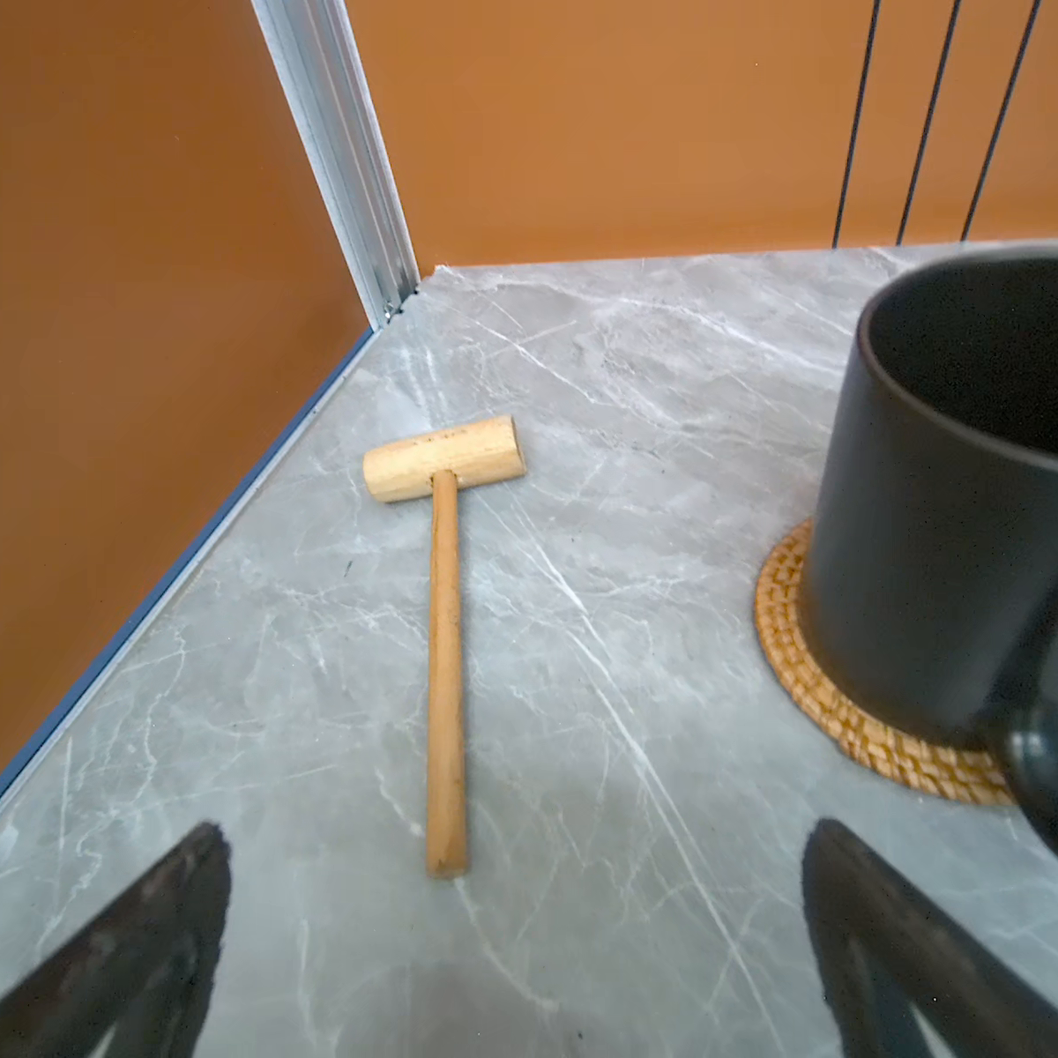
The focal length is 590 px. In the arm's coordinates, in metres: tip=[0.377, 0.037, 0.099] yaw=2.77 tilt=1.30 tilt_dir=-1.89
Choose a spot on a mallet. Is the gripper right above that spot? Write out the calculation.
Mallet: at (444, 642)
Going straight down, the gripper lands at: (565, 991)
Gap right in the image ≈ -0.036 m
Gap up in the image ≈ 0.094 m
Image right, in the arm's axes = (cos(yaw), sin(yaw)) = (cos(2.77), sin(2.77)) = (-0.932, 0.363)
Image up, in the arm's axes = (-sin(yaw), cos(yaw)) = (-0.363, -0.932)
Move = gap right × image right + gap up × image up = -0.036 × (-0.932, 0.363) + 0.094 × (-0.363, -0.932) = (-0.001, -0.101) m
Target = tip + move = (0.377, 0.037) + (-0.001, -0.101) = (0.376, -0.064) m
Length of the move = √((-0.001)² + (-0.101)²) = 0.101 m
Lined up (within 0.02 m)? 0.101 ≥ 0.02, so no
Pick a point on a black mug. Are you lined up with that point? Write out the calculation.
Black mug: at (1048, 512)
Going straight down, the gripper lands at: (565, 991)
Gap right in the image ≈ 0.102 m
Gap up in the image ≈ 0.045 m
Image right, in the arm's axes = (cos(yaw), sin(yaw)) = (cos(2.77), sin(2.77)) = (-0.932, 0.363)
Image up, in the arm's axes = (-sin(yaw), cos(yaw)) = (-0.363, -0.932)
Move = gap right × image right + gap up × image up = 0.102 × (-0.932, 0.363) + 0.045 × (-0.363, -0.932) = (-0.111, -0.005) m
Target = tip + move = (0.377, 0.037) + (-0.111, -0.005) = (0.266, 0.032) m
Length of the move = √((-0.111)² + (-0.005)²) = 0.111 m
Lined up (within 0.02 m)? 0.111 ≥ 0.02, so no
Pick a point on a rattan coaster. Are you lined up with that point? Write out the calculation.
Rattan coaster: at (791, 642)
Going straight down, the gripper lands at: (565, 991)
Gap right in the image ≈ 0.082 m
Gap up in the image ≈ 0.084 m
Image right, in the arm's axes = (cos(yaw), sin(yaw)) = (cos(2.77), sin(2.77)) = (-0.932, 0.363)
Image up, in the arm's axes = (-sin(yaw), cos(yaw)) = (-0.363, -0.932)
Move = gap right × image right + gap up × image up = 0.082 × (-0.932, 0.363) + 0.084 × (-0.363, -0.932) = (-0.107, -0.049) m
Target = tip + move = (0.377, 0.037) + (-0.107, -0.049) = (0.270, -0.012) m
Length of the move = √((-0.107)² + (-0.049)²) = 0.118 m
Lined up (within 0.02 m)? 0.118 ≥ 0.02, so no
